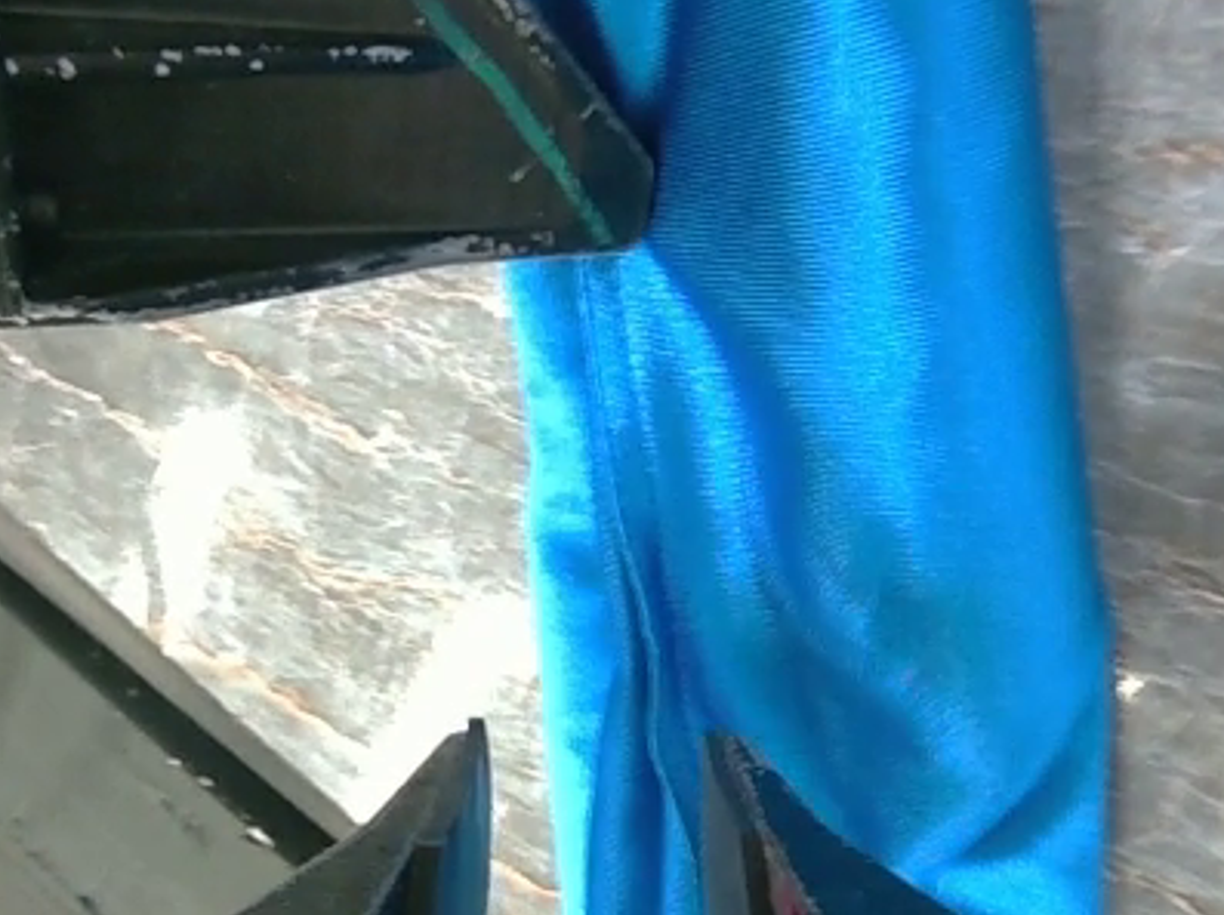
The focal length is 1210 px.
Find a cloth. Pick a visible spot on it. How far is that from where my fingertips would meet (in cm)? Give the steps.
Where the fingertips would meet: at (595, 760), depth ≈ 14.9 cm
Cloth: at (812, 503), depth ≈ 16.3 cm
Forward = object depth - fingertip depth = 16.3 - 14.9 = 1.4 cm
Right of the fingertips ≈ 2.9 cm
Down from the fingertips ≈ -3.3 cm
Straight-line distance = √(forward² + right² + down²) = √(1.4² + 2.9² + (-3.3)²) = 4.6 cm
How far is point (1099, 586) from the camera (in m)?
0.16
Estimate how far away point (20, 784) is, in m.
0.29
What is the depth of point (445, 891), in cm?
9.5
